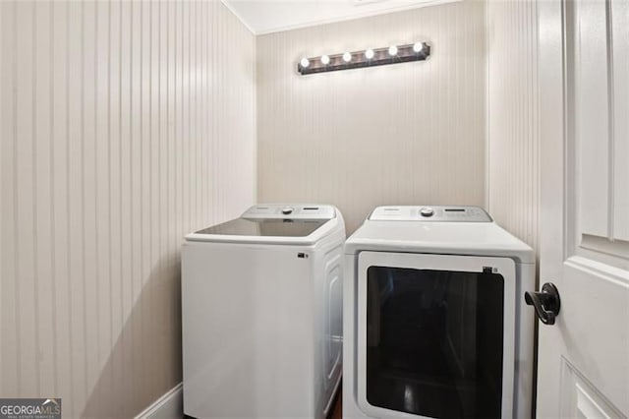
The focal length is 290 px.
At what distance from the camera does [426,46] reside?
6.81 ft

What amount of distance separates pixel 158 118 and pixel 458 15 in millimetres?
2122

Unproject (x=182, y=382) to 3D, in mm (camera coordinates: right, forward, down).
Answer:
(-761, 1646, 993)

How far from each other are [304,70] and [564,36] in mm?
2011

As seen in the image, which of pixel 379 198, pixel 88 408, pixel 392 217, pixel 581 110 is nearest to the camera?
pixel 581 110

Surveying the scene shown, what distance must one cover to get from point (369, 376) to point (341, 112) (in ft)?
6.01

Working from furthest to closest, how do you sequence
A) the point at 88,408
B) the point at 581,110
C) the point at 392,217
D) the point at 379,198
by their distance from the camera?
1. the point at 379,198
2. the point at 392,217
3. the point at 88,408
4. the point at 581,110

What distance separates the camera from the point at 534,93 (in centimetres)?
112

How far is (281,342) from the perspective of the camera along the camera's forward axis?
1352 millimetres

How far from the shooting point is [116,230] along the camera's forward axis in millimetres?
1282

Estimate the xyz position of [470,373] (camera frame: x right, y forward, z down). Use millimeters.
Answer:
(621, 1139, 652)

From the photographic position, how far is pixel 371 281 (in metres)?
1.23

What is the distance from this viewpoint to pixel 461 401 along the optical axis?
1.14 metres

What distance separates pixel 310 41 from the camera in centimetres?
235

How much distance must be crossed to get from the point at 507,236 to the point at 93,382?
1.87 meters

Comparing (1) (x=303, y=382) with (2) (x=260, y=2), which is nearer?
(1) (x=303, y=382)

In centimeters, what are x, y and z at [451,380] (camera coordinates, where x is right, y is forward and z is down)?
(55, 116, 69)

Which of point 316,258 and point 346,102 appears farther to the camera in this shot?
point 346,102

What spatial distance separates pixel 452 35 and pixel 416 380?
7.23 feet

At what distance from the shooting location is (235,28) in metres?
2.20

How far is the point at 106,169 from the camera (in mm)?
1238

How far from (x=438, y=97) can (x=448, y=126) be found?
0.22 metres
